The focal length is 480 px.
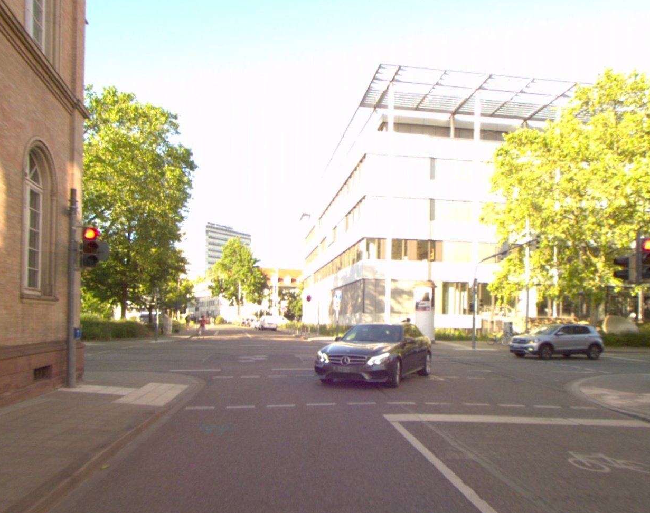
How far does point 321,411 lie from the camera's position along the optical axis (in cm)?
820

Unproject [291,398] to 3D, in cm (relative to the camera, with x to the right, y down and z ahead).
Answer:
(-70, 297, 964)

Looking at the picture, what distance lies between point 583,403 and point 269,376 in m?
7.67

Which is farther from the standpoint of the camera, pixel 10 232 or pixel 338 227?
pixel 338 227

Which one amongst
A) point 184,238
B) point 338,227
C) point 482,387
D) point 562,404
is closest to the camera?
point 562,404

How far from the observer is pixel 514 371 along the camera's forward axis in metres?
15.5

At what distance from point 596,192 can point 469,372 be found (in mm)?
17500

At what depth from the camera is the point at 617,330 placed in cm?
3355

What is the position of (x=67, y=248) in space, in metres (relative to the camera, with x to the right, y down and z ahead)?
(-5.09, -0.13, 9.53)

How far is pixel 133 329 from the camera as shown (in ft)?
102

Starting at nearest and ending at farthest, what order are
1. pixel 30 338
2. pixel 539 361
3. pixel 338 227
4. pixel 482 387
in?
pixel 30 338, pixel 482 387, pixel 539 361, pixel 338 227

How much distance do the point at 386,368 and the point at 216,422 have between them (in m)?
4.26

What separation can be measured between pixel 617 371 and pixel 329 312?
46.7 metres

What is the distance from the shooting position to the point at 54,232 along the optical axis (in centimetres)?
945

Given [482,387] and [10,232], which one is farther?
[482,387]

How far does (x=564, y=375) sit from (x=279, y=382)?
30.4 feet

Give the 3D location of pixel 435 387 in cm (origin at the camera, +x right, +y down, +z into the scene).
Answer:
(266, 317, 1125)

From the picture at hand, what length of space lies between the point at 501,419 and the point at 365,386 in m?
3.77

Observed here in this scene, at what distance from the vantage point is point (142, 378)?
495 inches

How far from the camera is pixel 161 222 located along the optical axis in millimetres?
31638

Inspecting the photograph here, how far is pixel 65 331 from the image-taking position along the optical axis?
985 centimetres

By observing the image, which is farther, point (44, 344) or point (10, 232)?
point (44, 344)

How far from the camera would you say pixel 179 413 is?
8.16m
